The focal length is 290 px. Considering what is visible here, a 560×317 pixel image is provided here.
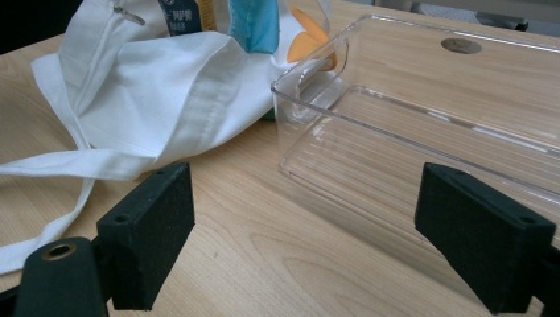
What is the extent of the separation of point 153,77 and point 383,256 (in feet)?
0.821

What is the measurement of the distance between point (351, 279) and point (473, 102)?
23.7 centimetres

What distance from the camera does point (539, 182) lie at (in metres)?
0.220

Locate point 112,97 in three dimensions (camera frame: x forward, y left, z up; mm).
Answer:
(310, 181, 66)

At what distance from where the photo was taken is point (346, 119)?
159mm

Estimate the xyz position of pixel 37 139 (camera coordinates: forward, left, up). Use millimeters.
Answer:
(285, 242, 19)

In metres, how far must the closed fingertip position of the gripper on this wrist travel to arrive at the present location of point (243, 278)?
0.099

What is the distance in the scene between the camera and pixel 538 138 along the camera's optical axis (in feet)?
0.830

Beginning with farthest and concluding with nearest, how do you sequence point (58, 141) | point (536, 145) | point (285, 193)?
1. point (58, 141)
2. point (536, 145)
3. point (285, 193)

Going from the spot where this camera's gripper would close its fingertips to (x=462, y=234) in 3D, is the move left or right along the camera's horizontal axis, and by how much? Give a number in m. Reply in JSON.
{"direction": "right", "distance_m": 0.043}

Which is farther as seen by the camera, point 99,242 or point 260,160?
point 260,160

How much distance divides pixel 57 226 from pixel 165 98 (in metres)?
0.132

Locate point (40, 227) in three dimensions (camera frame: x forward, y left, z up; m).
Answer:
(0.212, 0.178, -0.052)

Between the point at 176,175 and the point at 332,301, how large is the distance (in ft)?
0.418

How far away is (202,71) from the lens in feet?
0.718

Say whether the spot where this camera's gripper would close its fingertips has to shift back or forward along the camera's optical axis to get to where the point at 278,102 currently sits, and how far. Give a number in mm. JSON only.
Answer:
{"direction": "forward", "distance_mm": 74}

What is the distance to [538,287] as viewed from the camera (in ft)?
0.213

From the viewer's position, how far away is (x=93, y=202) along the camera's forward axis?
8.91 inches

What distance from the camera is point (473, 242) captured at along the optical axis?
0.076m

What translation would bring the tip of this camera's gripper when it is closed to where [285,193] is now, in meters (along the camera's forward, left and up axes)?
(0.111, 0.004, -0.021)

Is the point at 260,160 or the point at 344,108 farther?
the point at 344,108

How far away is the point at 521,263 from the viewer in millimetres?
65

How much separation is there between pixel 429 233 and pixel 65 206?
0.255 metres

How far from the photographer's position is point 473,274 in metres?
0.077

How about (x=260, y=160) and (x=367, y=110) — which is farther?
(x=367, y=110)

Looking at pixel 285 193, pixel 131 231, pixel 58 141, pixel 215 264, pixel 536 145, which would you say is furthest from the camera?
pixel 58 141

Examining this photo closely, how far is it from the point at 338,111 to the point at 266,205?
0.133 metres
